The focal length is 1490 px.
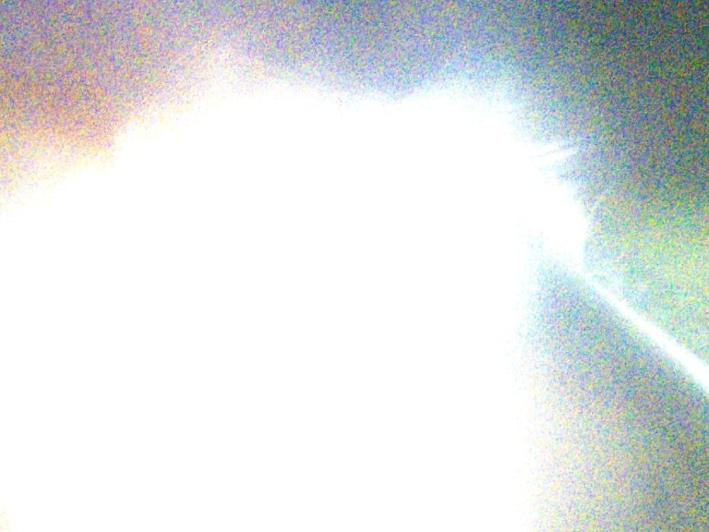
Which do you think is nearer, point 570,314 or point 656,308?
point 570,314

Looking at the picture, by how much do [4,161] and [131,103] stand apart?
11.0 m

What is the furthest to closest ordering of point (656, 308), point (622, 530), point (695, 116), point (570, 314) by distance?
point (695, 116) > point (656, 308) > point (570, 314) > point (622, 530)

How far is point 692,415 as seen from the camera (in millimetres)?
10296

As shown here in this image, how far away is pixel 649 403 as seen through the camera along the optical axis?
1058cm

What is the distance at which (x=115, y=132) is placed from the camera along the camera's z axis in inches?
1051

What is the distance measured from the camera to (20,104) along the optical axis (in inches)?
881

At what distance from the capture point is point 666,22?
6109cm

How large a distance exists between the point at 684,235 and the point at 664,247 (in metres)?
1.14

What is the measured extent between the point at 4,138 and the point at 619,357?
10.4m

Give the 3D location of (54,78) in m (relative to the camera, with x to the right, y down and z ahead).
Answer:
(-4.42, -2.67, 22.79)

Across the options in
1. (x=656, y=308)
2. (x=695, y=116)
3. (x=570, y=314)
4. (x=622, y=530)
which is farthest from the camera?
(x=695, y=116)

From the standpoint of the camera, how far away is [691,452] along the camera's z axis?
871 cm

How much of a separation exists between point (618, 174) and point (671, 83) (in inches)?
477

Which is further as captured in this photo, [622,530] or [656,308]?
[656,308]

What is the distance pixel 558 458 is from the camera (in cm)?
849

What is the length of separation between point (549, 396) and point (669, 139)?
43077 millimetres

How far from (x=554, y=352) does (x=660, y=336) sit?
2178mm

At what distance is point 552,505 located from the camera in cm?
727

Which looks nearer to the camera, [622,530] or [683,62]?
[622,530]

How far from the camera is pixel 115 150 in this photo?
88.2 feet

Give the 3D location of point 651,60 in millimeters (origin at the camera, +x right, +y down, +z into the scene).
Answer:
(10136, -6700, 50052)

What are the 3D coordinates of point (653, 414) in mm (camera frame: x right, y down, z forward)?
(2050, 978, 10150)
